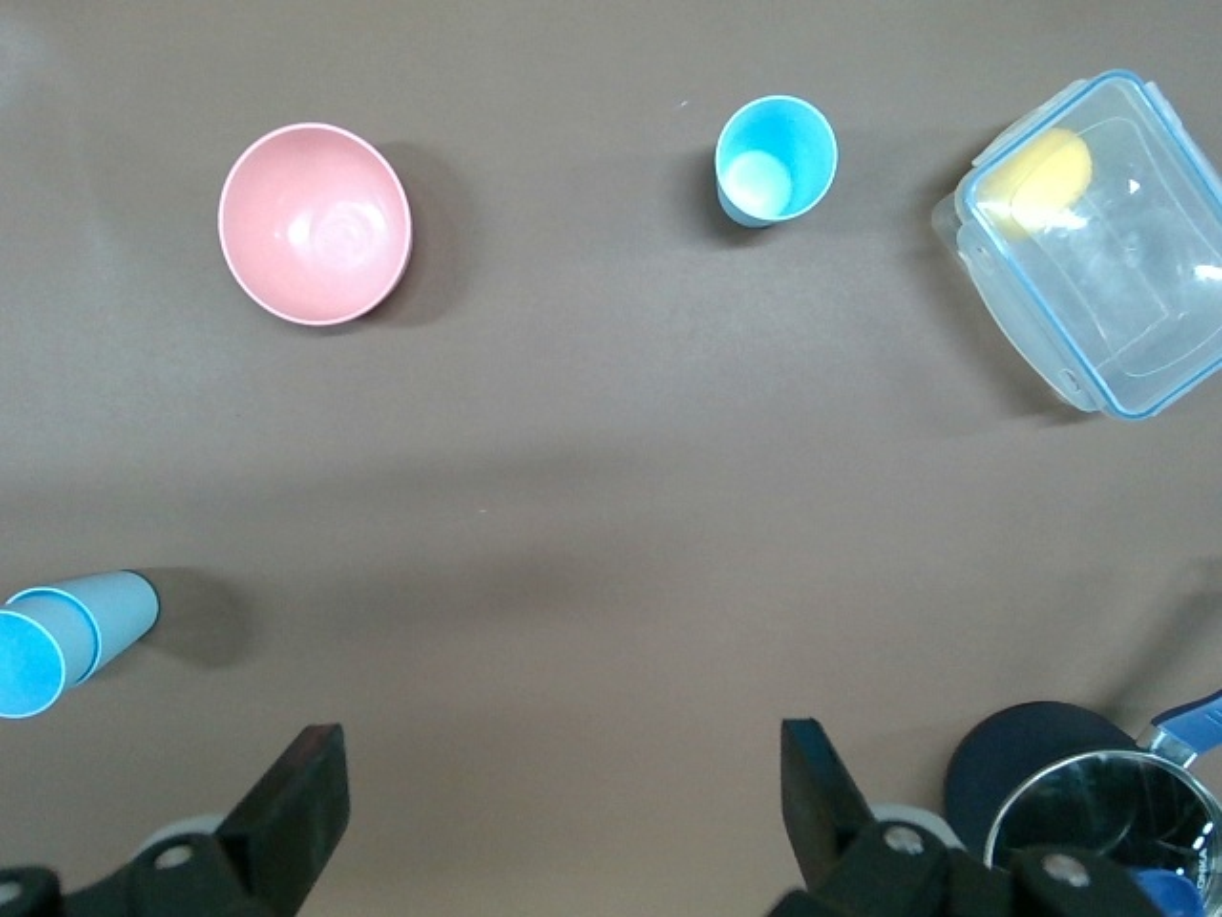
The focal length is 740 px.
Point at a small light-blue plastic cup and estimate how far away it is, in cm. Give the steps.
Position in the image: (774, 161)
Opposite edges: (776, 96), (776, 222)
Span in pixels = 222 - 96 = 126 px
Real span: about 8.8 cm
Distance = focal length * real span / span in pixels = 740 * 8.8 / 126 = 51.7 cm
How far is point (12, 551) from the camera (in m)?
0.59
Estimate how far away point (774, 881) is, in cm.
61.3
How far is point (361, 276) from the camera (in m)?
0.54
